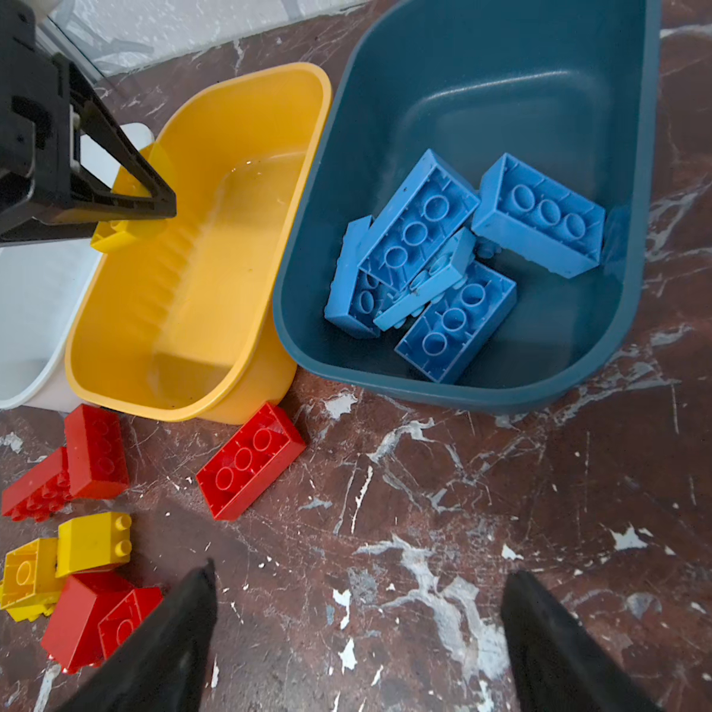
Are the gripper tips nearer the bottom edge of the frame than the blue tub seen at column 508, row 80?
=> yes
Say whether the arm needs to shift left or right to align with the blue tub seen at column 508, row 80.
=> right
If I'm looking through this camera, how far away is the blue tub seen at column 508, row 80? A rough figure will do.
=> 28 cm
